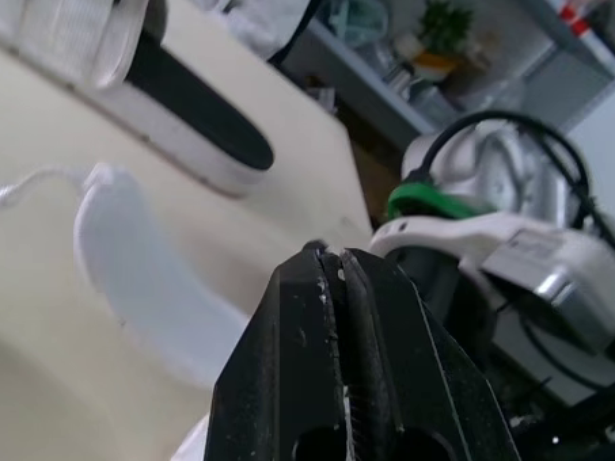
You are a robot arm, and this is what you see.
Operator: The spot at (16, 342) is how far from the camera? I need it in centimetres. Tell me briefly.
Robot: The spot at (16, 342) is at a depth of 17 centimeters.
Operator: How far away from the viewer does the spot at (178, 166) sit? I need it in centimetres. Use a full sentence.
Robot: From the viewpoint of this photo, the spot at (178, 166) is 34 centimeters away.
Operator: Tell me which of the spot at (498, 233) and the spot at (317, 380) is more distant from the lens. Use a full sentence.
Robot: Of the spot at (498, 233) and the spot at (317, 380), the more distant from the viewpoint is the spot at (498, 233).
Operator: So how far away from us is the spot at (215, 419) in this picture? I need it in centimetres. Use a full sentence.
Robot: Looking through the camera, the spot at (215, 419) is about 6 centimeters away.
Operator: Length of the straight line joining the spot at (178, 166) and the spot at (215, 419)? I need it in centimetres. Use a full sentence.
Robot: From the spot at (178, 166) to the spot at (215, 419) it is 29 centimeters.
